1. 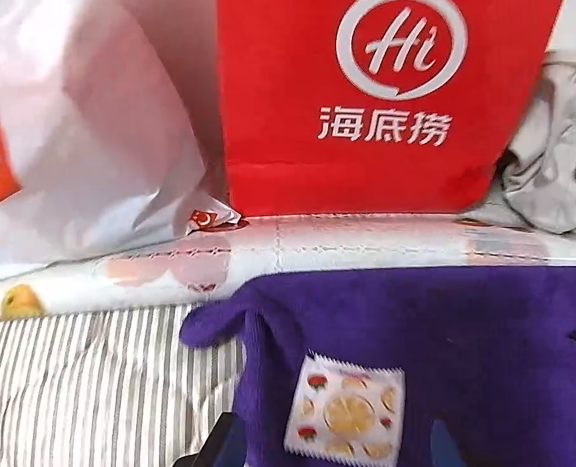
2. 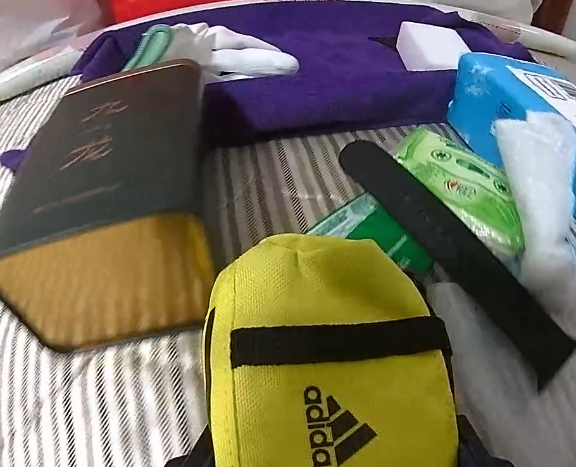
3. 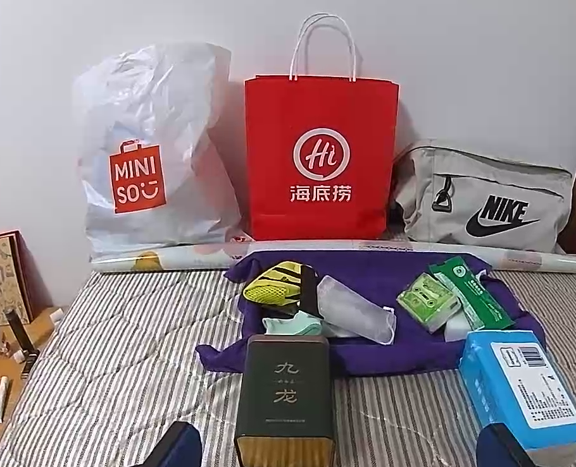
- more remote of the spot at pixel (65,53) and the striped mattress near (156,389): spot at pixel (65,53)
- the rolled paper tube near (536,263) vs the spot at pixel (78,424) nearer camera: spot at pixel (78,424)
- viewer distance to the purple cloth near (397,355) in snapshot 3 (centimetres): 37.8
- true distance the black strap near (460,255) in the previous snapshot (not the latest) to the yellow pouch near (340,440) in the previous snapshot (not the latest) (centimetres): 9.0
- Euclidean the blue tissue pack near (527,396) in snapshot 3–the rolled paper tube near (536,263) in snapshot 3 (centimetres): 37.3
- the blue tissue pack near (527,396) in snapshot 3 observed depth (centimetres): 28.1
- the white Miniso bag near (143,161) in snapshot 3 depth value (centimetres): 52.5
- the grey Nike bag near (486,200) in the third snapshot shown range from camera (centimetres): 58.4
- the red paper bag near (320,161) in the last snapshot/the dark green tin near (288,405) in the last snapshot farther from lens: red paper bag
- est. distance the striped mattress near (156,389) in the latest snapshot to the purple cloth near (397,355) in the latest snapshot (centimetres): 26.2
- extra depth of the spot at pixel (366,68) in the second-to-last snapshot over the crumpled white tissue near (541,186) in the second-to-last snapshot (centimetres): 16.8
